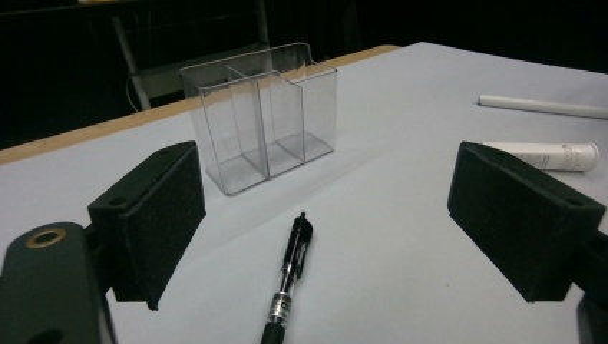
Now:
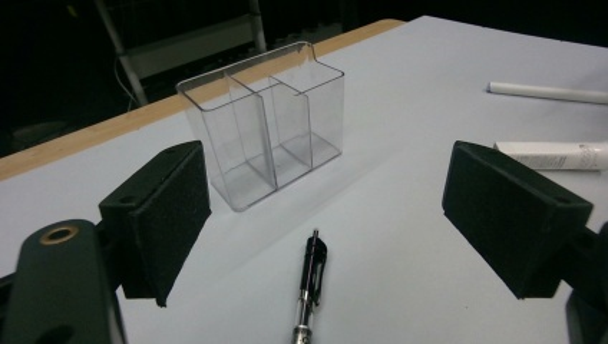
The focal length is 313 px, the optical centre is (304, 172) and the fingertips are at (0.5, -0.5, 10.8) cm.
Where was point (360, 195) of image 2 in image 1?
[349, 186]
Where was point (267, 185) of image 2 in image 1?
[259, 174]
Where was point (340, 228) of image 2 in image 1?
[328, 214]
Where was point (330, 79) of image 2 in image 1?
[323, 74]
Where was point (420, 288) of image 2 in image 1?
[404, 268]
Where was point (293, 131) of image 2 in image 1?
[287, 131]
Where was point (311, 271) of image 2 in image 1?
[296, 247]
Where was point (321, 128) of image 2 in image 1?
[315, 127]
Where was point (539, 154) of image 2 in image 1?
[524, 152]
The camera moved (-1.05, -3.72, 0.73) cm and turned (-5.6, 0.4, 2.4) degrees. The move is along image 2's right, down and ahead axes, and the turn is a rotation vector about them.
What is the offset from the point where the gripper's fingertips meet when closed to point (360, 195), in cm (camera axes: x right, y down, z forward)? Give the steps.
In image 1: (349, 186)
Lens distortion: small
With the camera's turn undone = (349, 186) rotated by (5.6, -0.4, -2.4) degrees = (347, 154)
Disparity in y = 154 - 195 = -41 px
Pixels from centre = 154 - 172 = -18 px
Depth = (focal length * move down - pixels from centre * move ahead) / disparity = (313 * (-3.72) - (-18) * 0.73) / (-41) = (-1164.36 - (-13.14)) / (-41) = -1151.22 / (-41) = 28.1 cm
Right of the camera = (x - centre x) * depth / focal length = (360 - 304) * 28.1 / 313 = 5.0 cm
Down from the camera = (y - centre y) * depth / focal length = (195 - 172) * 28.1 / 313 = 2.1 cm
From the fingertips = (right, down, depth) - fingertips = (5.0, 2.1, 28.1) - (0.5, -0.5, 10.8) = (4.5, 2.6, 17.3) cm
If I closed now, would that point be between the fingertips? no
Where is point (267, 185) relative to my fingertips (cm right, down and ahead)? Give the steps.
In image 1: (259, 174)
Lens distortion: small
With the camera's turn undone = (259, 174) rotated by (5.6, -0.4, -2.4) degrees = (256, 145)
Disparity in y = 145 - 185 = -40 px
Pixels from centre = 145 - 172 = -27 px
Depth = (focal length * move down - pixels from centre * move ahead) / disparity = (313 * (-3.72) - (-27) * 0.73) / (-40) = (-1164.36 - (-19.71)) / (-40) = -1144.65 / (-40) = 28.6 cm
Right of the camera = (x - centre x) * depth / focal length = (267 - 304) * 28.6 / 313 = -3.4 cm
Down from the camera = (y - centre y) * depth / focal length = (185 - 172) * 28.6 / 313 = 1.2 cm
From the fingertips = (right, down, depth) - fingertips = (-3.4, 1.2, 28.6) - (0.5, -0.5, 10.8) = (-3.9, 1.7, 17.8) cm
If I closed now, would that point be between the fingertips? no
